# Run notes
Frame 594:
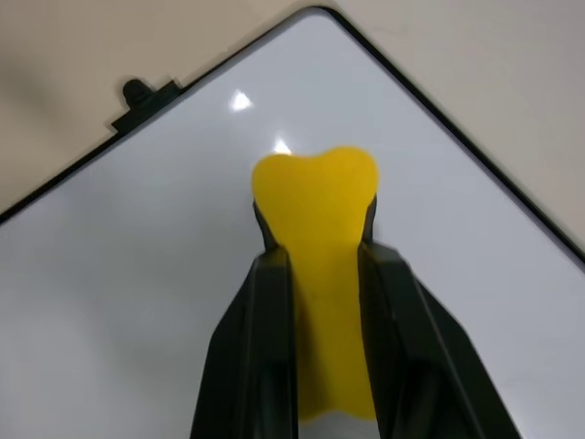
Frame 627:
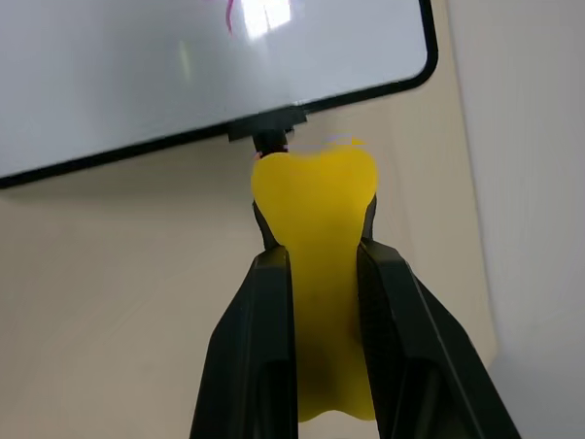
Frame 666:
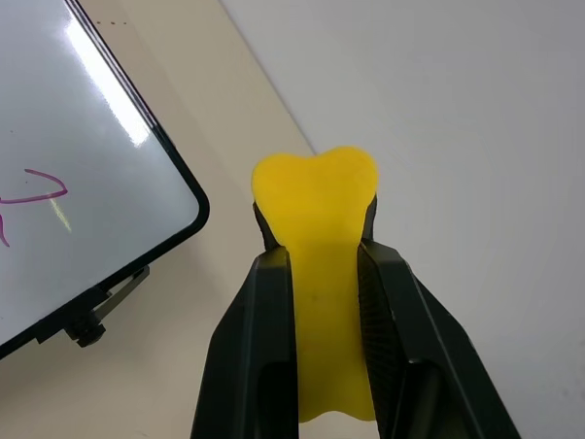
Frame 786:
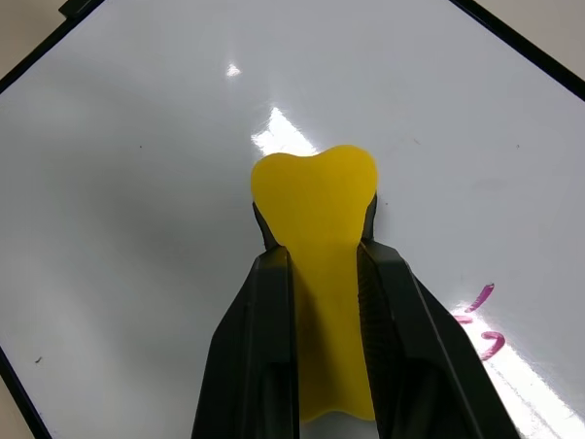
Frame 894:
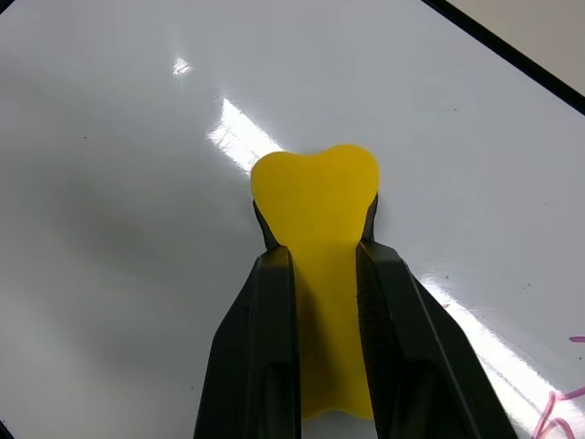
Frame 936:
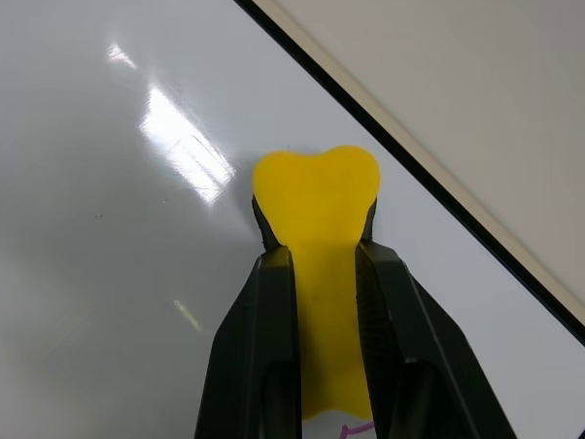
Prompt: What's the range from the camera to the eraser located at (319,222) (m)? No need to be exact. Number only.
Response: 0.10

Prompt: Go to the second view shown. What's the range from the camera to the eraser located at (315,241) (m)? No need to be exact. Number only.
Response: 0.10

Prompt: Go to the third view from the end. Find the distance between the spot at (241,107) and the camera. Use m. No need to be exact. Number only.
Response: 0.14

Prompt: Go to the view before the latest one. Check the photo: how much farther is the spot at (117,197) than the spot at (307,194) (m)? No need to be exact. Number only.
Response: 0.02

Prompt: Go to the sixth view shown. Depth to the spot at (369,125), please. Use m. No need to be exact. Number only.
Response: 0.12

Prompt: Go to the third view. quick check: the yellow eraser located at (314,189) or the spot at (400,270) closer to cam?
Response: spot at (400,270)

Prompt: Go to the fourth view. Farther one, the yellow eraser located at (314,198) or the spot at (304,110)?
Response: spot at (304,110)

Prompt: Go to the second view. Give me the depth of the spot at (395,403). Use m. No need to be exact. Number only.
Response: 0.07

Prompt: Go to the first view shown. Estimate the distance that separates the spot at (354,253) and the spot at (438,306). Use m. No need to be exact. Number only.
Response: 0.03

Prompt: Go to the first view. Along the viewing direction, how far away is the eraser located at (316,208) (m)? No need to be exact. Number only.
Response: 0.10

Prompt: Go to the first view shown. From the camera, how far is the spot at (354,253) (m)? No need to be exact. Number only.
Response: 0.10

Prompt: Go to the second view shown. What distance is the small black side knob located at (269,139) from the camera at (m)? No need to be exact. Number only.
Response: 0.14

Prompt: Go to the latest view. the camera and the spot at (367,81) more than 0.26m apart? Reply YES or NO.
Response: NO

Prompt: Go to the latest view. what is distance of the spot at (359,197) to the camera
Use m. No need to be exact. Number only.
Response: 0.10

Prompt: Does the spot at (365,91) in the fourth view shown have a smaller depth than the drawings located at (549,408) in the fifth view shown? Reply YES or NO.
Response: NO

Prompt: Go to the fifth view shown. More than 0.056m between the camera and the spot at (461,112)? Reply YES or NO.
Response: YES

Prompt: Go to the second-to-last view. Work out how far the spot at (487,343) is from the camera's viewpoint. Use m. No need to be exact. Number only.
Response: 0.11

